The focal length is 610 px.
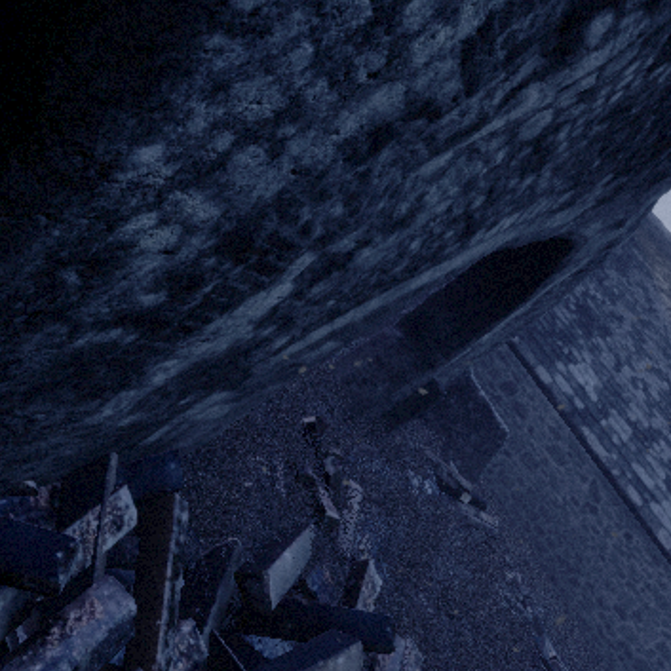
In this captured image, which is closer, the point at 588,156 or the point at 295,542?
the point at 588,156

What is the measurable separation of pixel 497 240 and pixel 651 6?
6.77ft

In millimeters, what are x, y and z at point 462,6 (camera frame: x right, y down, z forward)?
(295, -760, 1306)

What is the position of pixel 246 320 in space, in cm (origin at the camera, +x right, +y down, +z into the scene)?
(-36, -8, 244)

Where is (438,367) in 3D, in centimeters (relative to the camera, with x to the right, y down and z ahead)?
(140, 37, 864)

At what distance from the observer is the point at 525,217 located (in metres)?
3.79

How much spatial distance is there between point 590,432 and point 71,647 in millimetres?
13862

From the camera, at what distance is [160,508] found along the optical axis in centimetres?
337

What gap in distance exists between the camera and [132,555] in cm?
359

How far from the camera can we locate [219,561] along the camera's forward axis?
403cm

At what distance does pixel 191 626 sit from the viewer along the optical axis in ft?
11.0

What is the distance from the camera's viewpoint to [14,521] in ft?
8.01

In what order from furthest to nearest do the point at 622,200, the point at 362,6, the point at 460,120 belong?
the point at 622,200, the point at 460,120, the point at 362,6

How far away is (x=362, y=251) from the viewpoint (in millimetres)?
2556

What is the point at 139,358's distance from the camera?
7.05ft

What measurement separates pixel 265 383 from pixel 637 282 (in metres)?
17.0

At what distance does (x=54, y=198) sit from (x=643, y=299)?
750 inches

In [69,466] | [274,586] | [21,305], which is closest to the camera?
[21,305]

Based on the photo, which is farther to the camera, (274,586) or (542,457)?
(542,457)

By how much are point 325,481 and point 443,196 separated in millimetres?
4189

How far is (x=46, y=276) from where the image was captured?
1.32 m

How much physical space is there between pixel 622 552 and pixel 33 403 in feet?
49.6

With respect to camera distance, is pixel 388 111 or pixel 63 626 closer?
pixel 388 111
